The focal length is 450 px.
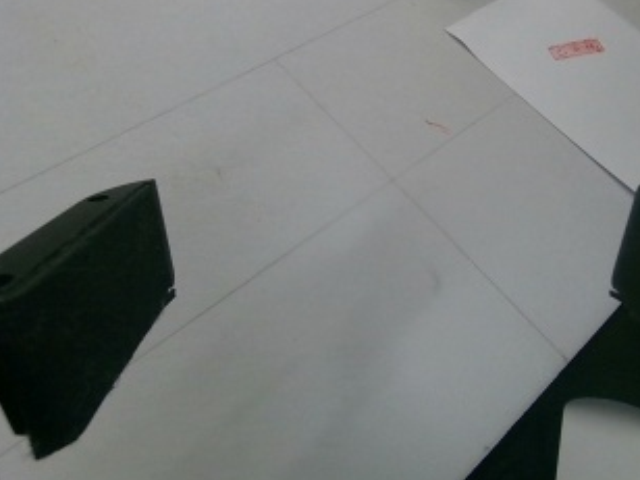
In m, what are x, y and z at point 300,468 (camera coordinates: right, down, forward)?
(-0.006, 0.078, 0.155)

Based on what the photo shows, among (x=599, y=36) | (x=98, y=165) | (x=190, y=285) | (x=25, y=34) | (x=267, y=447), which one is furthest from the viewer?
(x=599, y=36)

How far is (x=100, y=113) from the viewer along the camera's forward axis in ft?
0.704

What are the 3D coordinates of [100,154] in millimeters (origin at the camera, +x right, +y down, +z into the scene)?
(-95, -37, 205)

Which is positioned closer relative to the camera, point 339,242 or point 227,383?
point 227,383

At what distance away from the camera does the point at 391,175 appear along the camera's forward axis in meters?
0.208

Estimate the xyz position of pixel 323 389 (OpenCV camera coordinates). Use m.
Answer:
(0.001, 0.055, 0.166)

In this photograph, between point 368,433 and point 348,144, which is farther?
point 348,144

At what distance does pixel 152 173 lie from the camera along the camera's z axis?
0.202m

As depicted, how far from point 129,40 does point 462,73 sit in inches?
6.80

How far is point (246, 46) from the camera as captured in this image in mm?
238

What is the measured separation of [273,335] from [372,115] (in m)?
0.118

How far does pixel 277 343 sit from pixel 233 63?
14.4 cm

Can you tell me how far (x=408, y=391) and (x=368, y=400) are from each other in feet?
0.050

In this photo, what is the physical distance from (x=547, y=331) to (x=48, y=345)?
176 mm

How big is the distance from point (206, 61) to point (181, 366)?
0.493ft

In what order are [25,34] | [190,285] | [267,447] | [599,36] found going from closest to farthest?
[267,447]
[190,285]
[25,34]
[599,36]

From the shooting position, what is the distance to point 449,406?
0.543 feet

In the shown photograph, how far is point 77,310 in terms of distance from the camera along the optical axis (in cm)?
6.9

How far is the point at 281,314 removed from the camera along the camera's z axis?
0.178 m

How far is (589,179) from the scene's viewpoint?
21.3cm

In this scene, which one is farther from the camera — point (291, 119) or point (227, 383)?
point (291, 119)

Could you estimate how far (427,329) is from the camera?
178mm
